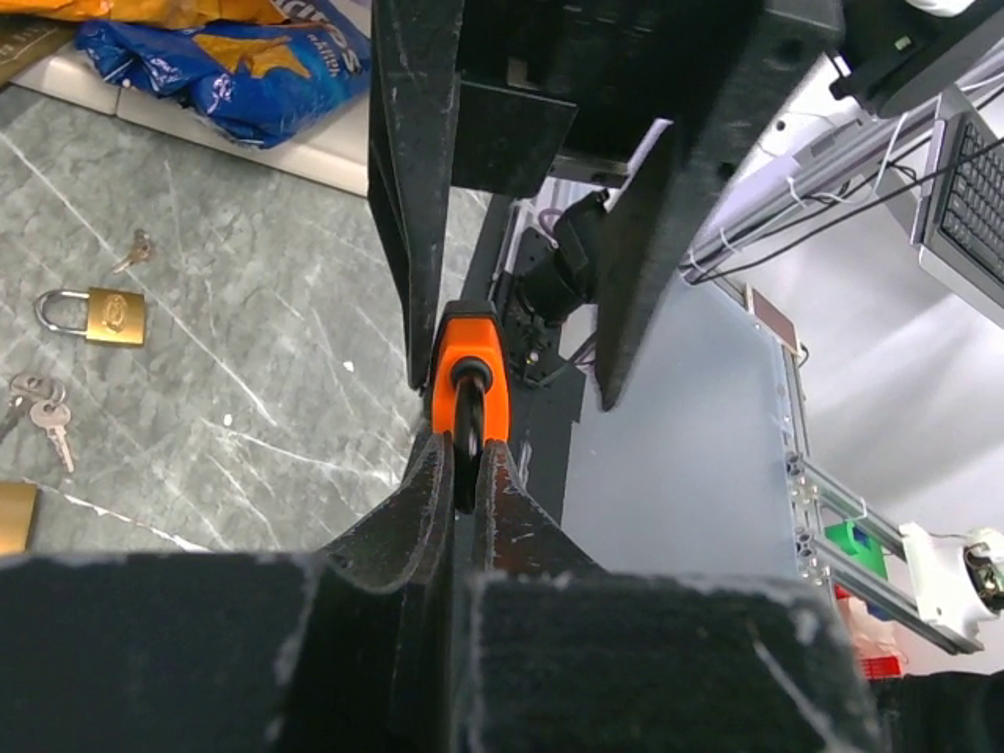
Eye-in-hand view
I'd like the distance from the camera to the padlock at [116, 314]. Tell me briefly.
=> The depth is 38.5 centimeters.
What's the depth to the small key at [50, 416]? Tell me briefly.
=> Depth: 34.8 centimeters.
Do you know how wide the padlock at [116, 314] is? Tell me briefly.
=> I'd put it at 3.3 centimeters.
